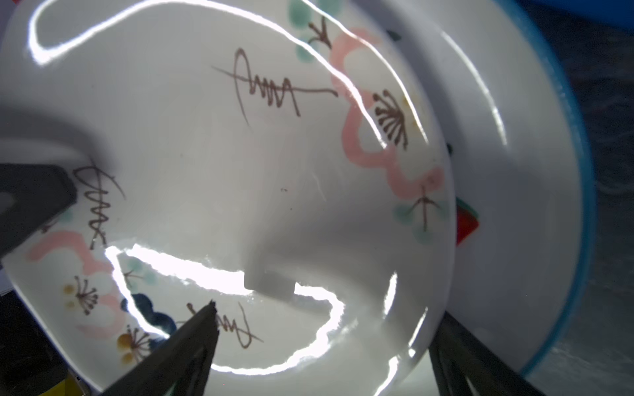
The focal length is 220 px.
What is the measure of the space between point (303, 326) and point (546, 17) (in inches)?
5.85

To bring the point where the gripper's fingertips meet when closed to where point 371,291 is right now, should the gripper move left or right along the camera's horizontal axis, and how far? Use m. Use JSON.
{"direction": "right", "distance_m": 0.022}

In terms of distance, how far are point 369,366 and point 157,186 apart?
12.1 cm

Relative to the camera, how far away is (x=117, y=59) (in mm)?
94

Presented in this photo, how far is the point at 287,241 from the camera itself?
0.319 feet

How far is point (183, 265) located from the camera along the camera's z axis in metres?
0.113

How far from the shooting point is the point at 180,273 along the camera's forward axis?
0.114 m

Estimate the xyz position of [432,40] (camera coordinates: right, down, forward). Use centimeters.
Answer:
(3.3, -4.1, 6.5)

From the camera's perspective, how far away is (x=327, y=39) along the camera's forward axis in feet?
0.241

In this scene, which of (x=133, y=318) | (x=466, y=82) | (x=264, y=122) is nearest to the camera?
(x=466, y=82)

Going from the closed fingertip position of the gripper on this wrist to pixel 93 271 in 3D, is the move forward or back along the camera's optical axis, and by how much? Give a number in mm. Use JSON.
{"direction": "forward", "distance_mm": 28}

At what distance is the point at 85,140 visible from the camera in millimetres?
106

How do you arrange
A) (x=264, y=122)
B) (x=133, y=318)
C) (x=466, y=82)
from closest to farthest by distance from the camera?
1. (x=466, y=82)
2. (x=264, y=122)
3. (x=133, y=318)

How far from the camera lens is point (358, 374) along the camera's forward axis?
0.096 metres

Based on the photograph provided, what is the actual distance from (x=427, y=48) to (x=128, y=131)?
12.5 centimetres

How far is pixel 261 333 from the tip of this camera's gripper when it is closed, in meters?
0.034

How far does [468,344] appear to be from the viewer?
66 millimetres

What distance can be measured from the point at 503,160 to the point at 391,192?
3.4 centimetres

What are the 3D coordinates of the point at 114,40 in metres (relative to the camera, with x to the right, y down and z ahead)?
(-0.085, -0.058, 0.092)

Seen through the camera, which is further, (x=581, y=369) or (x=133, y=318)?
(x=133, y=318)

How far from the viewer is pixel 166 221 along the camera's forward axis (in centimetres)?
10.9

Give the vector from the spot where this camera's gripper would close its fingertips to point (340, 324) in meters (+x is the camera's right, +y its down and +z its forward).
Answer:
(0.010, 0.005, 0.004)

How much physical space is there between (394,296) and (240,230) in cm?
7.0

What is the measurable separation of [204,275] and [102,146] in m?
0.075

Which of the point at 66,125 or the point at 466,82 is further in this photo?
the point at 66,125

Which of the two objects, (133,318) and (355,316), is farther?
(133,318)

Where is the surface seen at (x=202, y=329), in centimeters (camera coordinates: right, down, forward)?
(-4.5, 5.0, 8.5)
